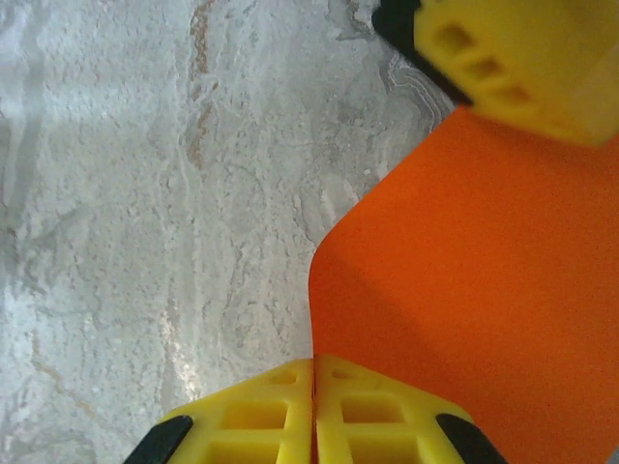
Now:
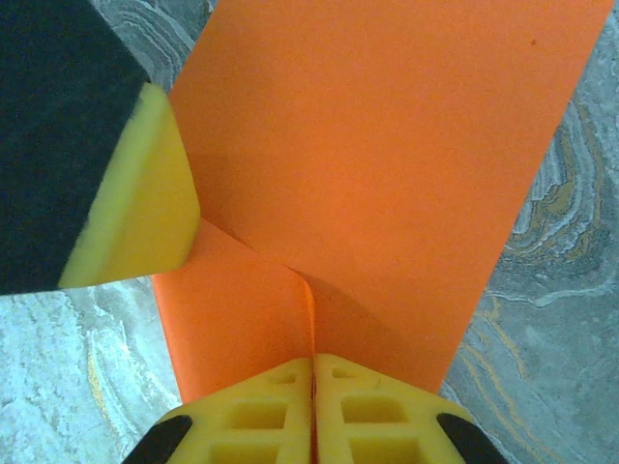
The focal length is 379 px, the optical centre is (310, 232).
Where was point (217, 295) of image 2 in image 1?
[429, 279]
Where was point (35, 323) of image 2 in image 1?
[287, 256]
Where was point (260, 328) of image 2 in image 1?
[456, 314]
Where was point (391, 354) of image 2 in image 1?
[560, 370]
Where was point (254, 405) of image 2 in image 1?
moved
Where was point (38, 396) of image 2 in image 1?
[274, 306]
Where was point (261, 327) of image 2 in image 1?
[457, 313]
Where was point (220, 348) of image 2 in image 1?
[421, 317]
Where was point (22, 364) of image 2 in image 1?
[270, 281]
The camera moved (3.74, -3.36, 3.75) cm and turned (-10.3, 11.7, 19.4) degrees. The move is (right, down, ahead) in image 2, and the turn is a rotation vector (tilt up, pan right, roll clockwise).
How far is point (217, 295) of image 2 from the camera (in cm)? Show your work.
Match in image 1: (429, 279)
Lens distortion: small
Corrected for the turn = (429, 279) rotated by (10.3, -11.7, -19.4) degrees = (347, 183)
Disparity in x = 347 - 217 = 130 px
Pixels from centre = 347 - 310 = 37 px
Depth = (focal length × move right - pixels from centre × move ahead) / disparity = (379 × 3.74 - 37 × 3.75) / 130 = (1417.46 - 138.75) / 130 = 1278.71 / 130 = 9.8 cm
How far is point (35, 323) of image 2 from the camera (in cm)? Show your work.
Match in image 1: (287, 256)
Lens distortion: small
Corrected for the turn = (287, 256) rotated by (10.3, -11.7, -19.4) degrees = (206, 208)
Disparity in x = 206 - 35 = 171 px
Pixels from centre = 206 - 310 = -104 px
Depth = (focal length × move right - pixels from centre × move ahead) / disparity = (379 × 3.74 - (-104) × 3.75) / 171 = (1417.46 - (-390)) / 171 = 1807.46 / 171 = 10.6 cm
